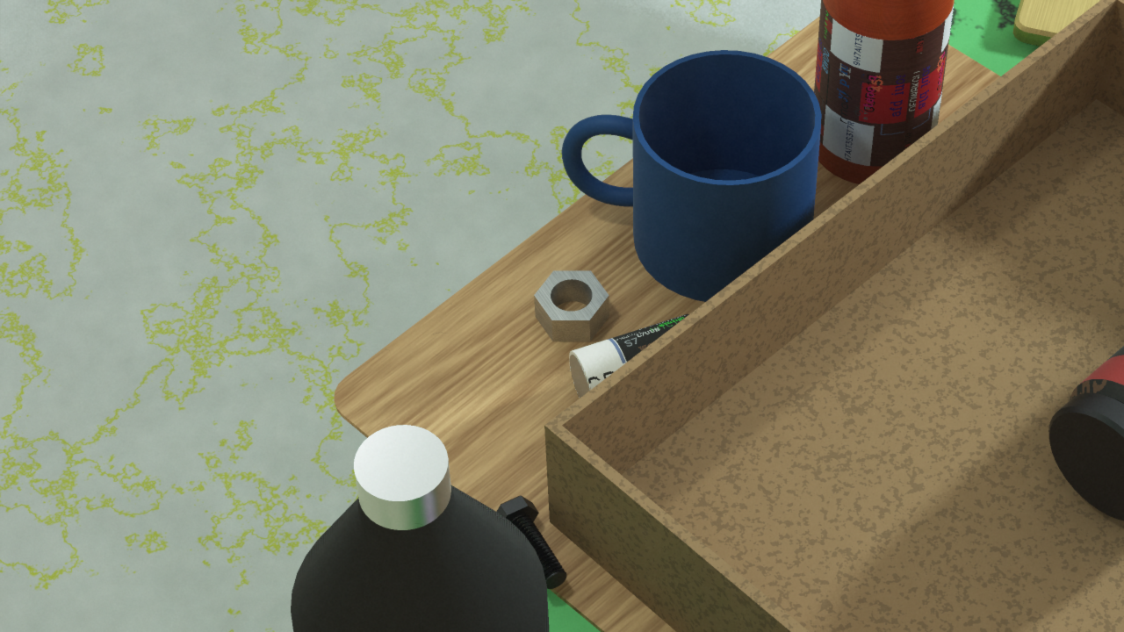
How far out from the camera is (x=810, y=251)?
1.14 meters

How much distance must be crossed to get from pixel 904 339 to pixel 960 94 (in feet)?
0.58

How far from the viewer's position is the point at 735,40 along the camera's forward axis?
2402mm

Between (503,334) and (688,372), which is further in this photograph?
(503,334)

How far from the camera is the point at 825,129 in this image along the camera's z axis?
1237 millimetres

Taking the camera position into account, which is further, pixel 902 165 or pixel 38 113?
pixel 38 113

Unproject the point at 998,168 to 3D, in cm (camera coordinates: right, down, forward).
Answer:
(22.6, -7.6, 124.1)

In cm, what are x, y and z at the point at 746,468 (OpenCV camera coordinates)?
(8.7, 7.2, 113.2)

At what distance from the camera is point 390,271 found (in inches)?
87.38

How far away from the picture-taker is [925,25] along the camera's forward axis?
1.17m

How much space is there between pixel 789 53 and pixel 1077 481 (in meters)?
0.32

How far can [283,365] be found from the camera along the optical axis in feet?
7.06

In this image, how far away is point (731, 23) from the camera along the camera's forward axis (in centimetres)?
241.9

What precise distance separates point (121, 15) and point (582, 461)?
4.980 feet

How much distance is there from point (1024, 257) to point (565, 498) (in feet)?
0.93

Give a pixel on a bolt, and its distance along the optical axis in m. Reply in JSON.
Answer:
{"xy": [526, 524], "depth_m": 1.101}

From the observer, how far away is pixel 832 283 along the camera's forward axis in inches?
46.29
